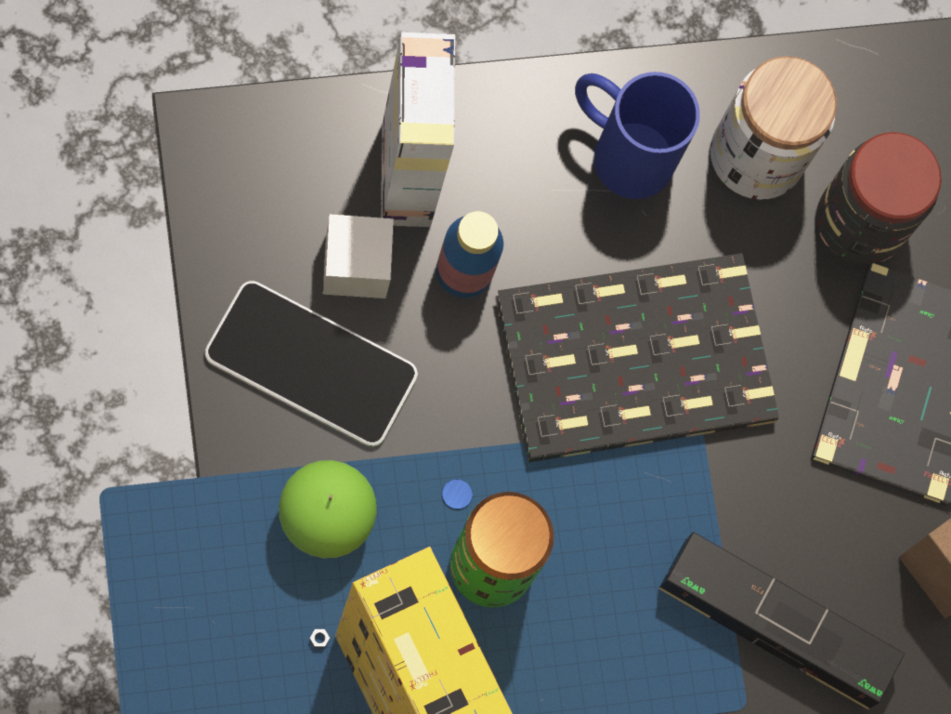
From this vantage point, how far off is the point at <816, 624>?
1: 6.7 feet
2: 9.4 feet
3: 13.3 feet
1
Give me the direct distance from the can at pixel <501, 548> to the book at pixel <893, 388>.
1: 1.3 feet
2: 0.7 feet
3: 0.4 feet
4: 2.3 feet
1
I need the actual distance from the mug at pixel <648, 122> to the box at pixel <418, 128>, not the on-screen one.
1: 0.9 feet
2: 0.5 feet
1
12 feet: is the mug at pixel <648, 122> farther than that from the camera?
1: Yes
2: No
2
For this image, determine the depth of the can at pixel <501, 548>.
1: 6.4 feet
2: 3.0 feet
1
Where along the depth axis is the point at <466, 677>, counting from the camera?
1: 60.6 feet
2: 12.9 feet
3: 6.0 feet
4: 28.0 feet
3
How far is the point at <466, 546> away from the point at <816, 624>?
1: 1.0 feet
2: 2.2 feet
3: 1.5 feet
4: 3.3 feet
1
